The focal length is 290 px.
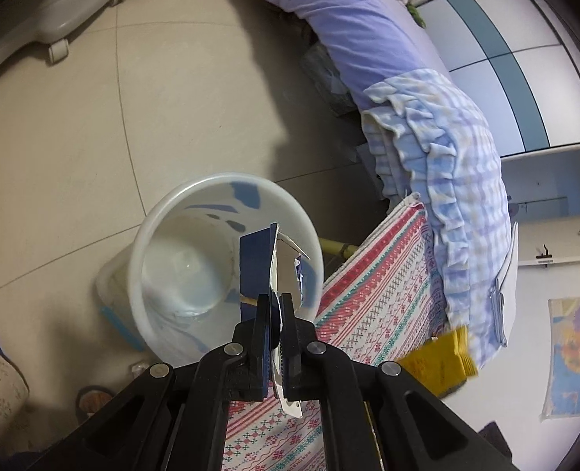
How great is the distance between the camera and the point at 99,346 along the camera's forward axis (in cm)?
32.4

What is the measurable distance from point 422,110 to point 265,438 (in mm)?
533

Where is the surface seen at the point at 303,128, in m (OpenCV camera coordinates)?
(0.044, -0.328, 0.698)

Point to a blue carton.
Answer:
(257, 265)

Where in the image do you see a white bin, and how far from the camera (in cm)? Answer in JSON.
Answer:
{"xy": [188, 258], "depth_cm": 33.7}

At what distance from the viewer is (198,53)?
49.7cm

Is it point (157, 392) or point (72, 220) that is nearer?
point (157, 392)

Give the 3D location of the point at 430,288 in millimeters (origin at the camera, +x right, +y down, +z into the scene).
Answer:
(285, 106, 428)

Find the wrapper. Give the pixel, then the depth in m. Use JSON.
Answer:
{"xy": [438, 358], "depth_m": 0.183}

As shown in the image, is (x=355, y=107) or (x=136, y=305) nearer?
(x=136, y=305)

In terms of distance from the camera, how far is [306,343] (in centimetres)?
7.8

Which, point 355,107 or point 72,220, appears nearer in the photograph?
point 72,220

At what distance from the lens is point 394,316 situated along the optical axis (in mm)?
333

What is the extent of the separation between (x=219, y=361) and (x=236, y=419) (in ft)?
0.591

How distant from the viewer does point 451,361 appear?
171 millimetres

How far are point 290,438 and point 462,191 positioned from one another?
1.541 ft

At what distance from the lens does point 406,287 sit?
362 mm

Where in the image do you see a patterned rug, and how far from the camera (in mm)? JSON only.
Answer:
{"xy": [379, 284], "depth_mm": 307}

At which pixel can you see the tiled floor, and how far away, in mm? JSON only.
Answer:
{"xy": [86, 140], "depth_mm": 333}

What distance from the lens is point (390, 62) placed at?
40.4cm

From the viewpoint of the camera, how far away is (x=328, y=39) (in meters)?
0.467

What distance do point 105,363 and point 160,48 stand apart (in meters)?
0.752
